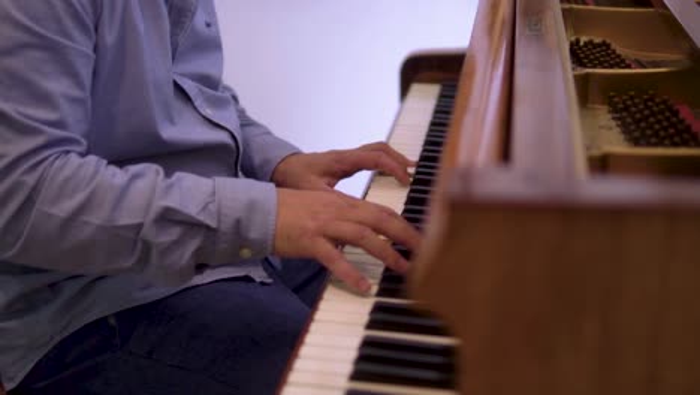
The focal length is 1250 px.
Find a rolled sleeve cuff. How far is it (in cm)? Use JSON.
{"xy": [244, 220], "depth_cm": 136.7}
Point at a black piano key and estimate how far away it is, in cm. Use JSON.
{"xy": [404, 362], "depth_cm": 118.8}
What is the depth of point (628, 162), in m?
1.236
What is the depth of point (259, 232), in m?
1.372
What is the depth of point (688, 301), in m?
0.999
